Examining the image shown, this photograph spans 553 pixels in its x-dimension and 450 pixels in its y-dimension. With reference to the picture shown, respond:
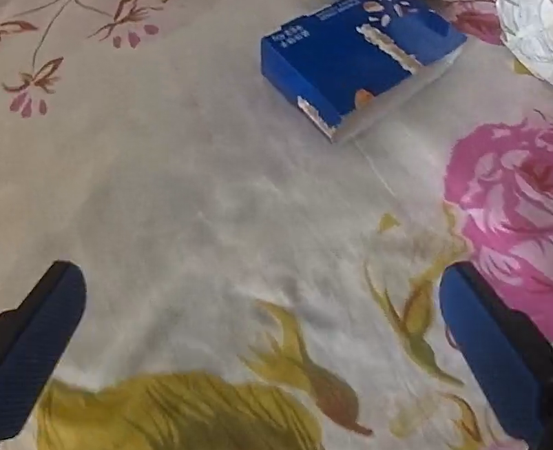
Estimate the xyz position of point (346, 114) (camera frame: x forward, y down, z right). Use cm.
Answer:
(16.1, -4.3, 2.8)

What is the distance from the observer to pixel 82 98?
192mm

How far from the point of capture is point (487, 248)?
0.167 m

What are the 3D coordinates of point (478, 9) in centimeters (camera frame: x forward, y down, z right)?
(22.8, -13.4, 13.6)

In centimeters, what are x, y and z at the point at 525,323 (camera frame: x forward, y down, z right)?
(8.0, 2.4, 5.4)

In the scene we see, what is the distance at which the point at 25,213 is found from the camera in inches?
6.51

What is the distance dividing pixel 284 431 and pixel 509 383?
0.288ft

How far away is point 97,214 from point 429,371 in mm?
147

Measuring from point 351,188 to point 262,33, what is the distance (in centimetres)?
10.2

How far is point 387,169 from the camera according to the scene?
0.597ft

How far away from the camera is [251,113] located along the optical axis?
0.191 metres

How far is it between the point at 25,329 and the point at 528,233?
0.188 meters

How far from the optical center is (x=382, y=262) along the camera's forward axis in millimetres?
166

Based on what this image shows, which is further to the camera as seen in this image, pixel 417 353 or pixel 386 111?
pixel 386 111

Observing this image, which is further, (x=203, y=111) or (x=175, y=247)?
(x=203, y=111)

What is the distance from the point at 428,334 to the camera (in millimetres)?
154

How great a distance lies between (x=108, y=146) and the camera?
18.1 cm

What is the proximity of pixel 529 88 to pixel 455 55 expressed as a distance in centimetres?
5.6

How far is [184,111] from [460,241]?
0.451 ft

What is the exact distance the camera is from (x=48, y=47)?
0.205 m
